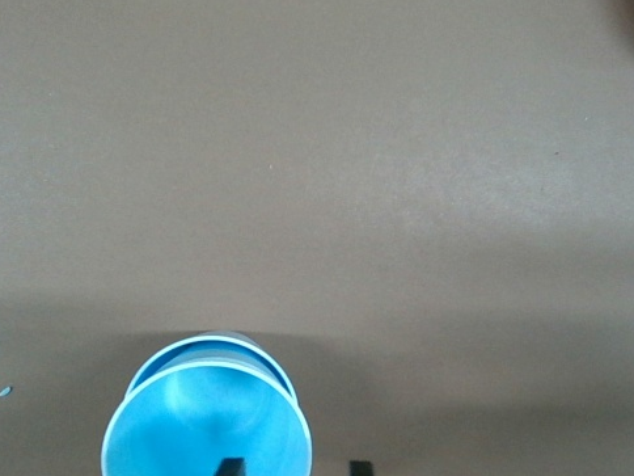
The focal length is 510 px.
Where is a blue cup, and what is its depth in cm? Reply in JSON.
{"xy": [211, 400], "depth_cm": 28.8}
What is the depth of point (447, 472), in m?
0.33
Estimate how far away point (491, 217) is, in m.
0.31
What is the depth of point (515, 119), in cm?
30.6
